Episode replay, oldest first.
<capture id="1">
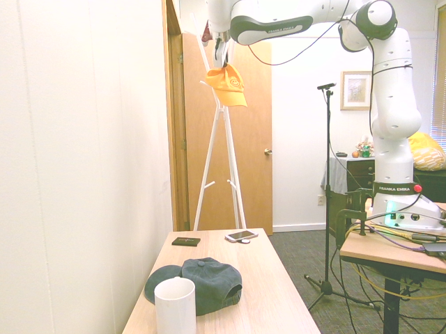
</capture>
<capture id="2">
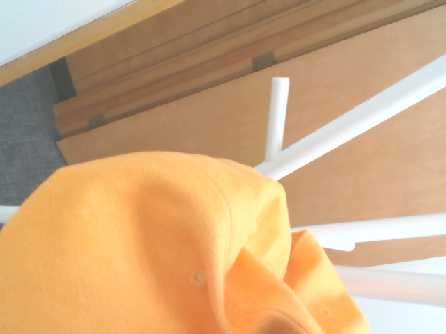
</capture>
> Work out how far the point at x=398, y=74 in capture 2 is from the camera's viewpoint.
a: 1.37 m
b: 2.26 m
a
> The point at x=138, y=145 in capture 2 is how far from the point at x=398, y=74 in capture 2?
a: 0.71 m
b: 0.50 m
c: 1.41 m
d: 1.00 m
d
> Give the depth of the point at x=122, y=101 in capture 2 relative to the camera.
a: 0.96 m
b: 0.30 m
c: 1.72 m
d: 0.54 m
c
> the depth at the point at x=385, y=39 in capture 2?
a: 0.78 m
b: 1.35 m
b
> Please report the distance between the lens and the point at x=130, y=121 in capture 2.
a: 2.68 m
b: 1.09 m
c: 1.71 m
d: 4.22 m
c
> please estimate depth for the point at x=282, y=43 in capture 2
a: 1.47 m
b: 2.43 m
a
